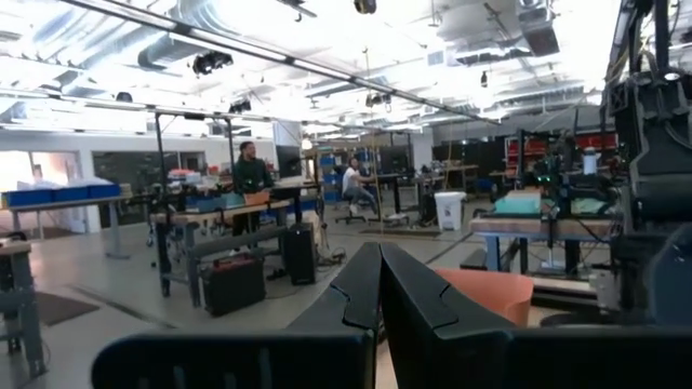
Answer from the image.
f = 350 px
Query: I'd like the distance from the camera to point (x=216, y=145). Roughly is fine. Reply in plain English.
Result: The depth is 5.5 m.
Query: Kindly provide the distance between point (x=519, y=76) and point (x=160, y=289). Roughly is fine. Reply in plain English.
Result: It's about 5.8 m.
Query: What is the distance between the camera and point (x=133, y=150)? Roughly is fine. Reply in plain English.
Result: 5.4 m.
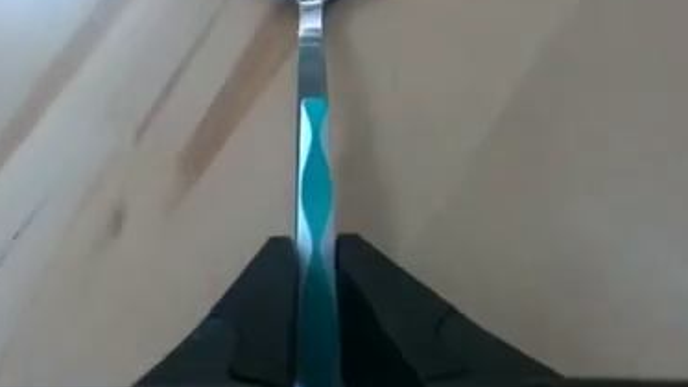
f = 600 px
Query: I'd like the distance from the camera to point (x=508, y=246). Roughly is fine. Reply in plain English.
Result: The depth is 0.1 m.
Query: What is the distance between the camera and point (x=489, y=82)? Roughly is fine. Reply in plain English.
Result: 0.1 m.
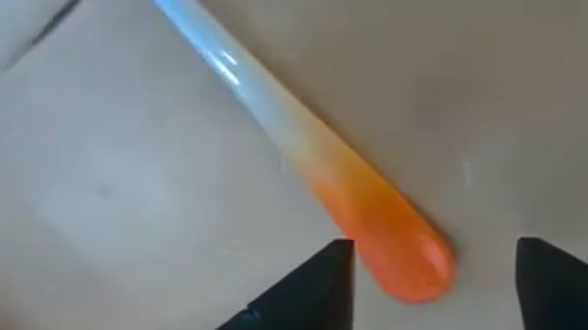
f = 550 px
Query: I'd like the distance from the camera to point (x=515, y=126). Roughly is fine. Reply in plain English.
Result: The depth is 0.1 m.
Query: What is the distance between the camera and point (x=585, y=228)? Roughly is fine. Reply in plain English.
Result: 0.1 m.
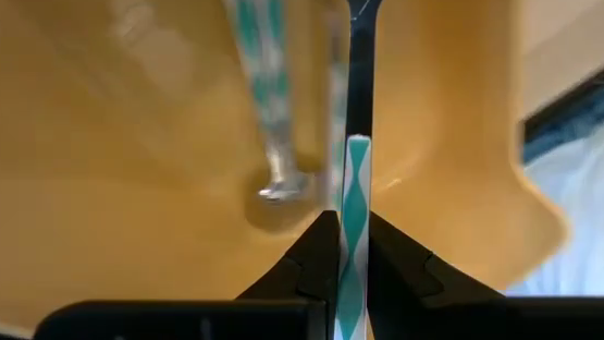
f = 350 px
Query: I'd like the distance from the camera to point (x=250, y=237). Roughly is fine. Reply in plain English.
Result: The depth is 0.2 m.
